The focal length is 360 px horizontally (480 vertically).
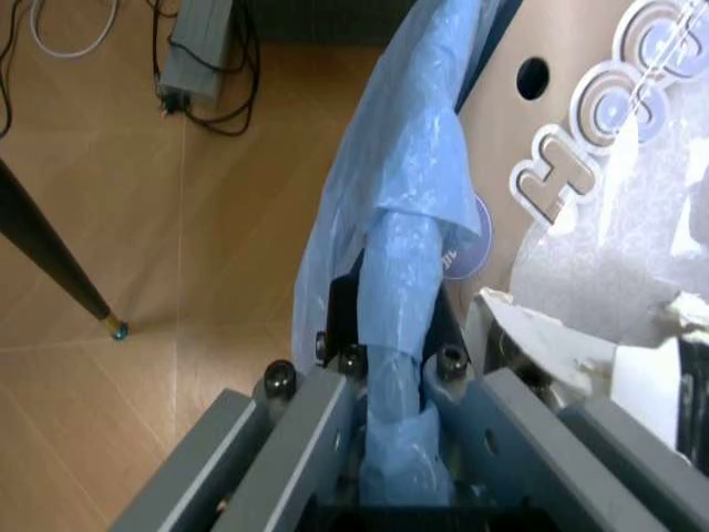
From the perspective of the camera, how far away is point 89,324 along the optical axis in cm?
76.6

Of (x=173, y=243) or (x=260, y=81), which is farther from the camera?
(x=260, y=81)

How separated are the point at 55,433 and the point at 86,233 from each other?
12.65 inches

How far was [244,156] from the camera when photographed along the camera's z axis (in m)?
0.90

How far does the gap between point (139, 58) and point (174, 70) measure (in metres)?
0.13

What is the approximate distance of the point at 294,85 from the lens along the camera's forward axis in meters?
0.97

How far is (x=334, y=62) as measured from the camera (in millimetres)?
1006

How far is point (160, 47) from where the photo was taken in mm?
935

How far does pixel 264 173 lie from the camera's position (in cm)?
90.2

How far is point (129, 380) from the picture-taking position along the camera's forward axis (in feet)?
2.47

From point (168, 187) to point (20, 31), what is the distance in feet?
1.63

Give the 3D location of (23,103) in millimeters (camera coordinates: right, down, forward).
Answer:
(-788, -298, 861)

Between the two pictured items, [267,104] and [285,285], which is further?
[267,104]

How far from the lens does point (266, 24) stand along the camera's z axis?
965 mm

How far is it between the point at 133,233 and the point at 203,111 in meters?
0.28

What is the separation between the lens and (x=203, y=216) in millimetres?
855

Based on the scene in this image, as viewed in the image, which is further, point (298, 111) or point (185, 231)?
point (298, 111)

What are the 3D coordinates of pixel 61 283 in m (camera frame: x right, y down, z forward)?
(-0.448, 0.017, 0.553)

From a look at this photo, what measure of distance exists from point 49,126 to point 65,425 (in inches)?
20.90

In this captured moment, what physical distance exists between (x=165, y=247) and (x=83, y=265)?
172mm

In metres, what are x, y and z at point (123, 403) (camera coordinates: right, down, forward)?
(-0.471, 0.210, 0.741)
